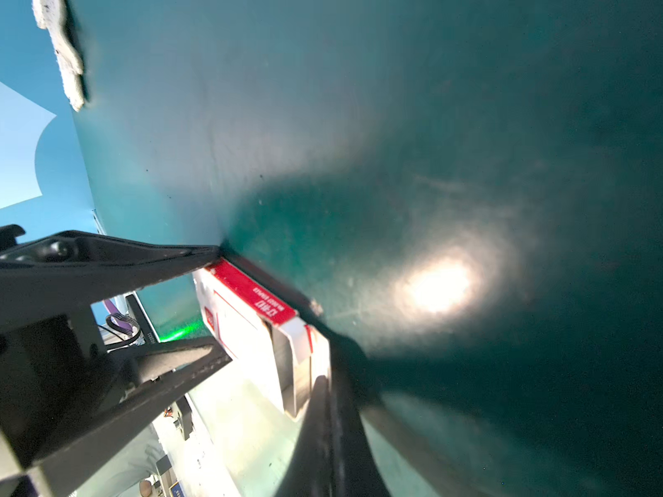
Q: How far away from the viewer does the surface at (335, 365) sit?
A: Approximately 3.8 inches.
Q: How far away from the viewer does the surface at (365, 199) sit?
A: Approximately 2.7 inches.
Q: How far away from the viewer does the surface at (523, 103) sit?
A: Approximately 1.7 inches.
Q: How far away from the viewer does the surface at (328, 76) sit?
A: Approximately 2.5 inches.
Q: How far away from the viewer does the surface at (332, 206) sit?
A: Approximately 3.0 inches.
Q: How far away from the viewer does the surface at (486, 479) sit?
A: Approximately 2.7 inches.
